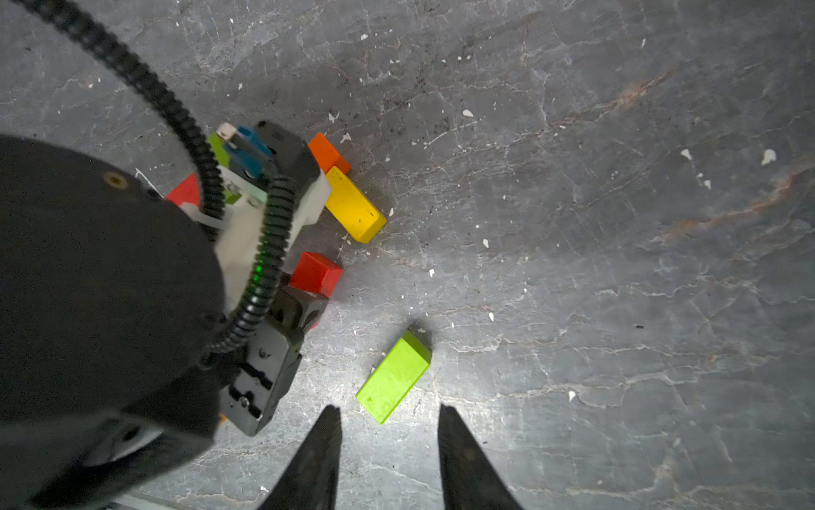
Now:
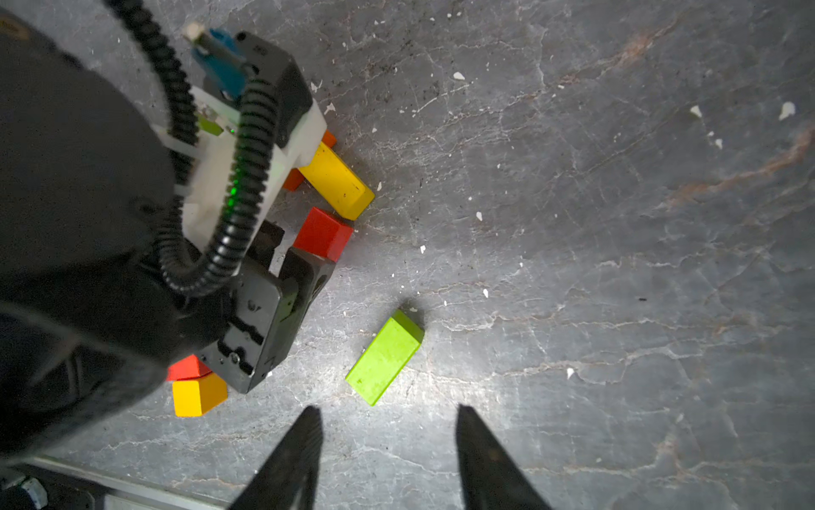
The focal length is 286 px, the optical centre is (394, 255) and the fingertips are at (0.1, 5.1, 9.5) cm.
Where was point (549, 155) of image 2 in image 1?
[551, 189]
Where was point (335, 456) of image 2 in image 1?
[342, 473]
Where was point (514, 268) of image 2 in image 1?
[519, 293]
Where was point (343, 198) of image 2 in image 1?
[358, 223]
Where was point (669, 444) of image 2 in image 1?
[667, 467]
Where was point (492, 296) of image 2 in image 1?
[497, 319]
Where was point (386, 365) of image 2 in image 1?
[396, 385]
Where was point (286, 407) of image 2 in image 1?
[294, 423]
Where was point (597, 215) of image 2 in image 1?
[597, 246]
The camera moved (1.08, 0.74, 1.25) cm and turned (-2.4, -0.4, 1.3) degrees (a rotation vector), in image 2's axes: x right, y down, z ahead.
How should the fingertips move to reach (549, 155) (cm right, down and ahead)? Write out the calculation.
Match in image 1: (551, 189)
Lens distortion: small, but non-square pixels can throw off triangulation
Estimated depth ≈ 21.3 cm
Right of the camera ≈ 11.5 cm
Down from the camera ≈ -6.9 cm
From the fingertips = (right, down, depth) − fingertips = (11.5, -6.9, 21.3) − (0.1, 5.1, 9.5) = (11.4, -12.0, 11.8) cm
Between the fingers? no
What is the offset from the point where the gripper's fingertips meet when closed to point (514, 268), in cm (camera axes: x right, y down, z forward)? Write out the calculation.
Match in image 1: (519, 293)
Lens distortion: small, but non-square pixels can throw off triangulation
Estimated depth ≈ 21.9 cm
Right of the camera = (x − centre x) × depth / focal length = (514 − 394) × 21.9 / 286 = 9.2 cm
Down from the camera = (y − centre y) × depth / focal length = (268 − 255) × 21.9 / 286 = 1.0 cm
From the fingertips = (right, down, depth) − fingertips = (9.2, 1.0, 21.9) − (0.1, 5.1, 9.5) = (9.1, -4.1, 12.4) cm
Between the fingers? no
